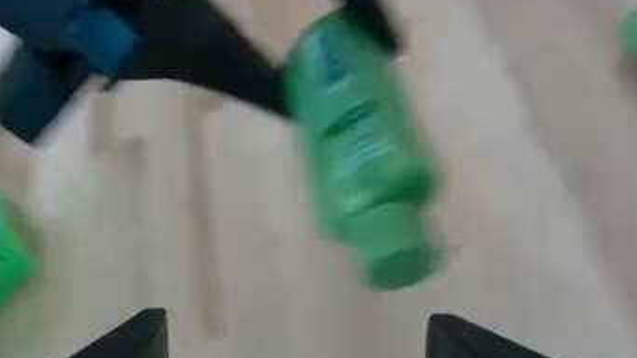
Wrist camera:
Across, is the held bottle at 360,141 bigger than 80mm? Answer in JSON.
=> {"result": false}
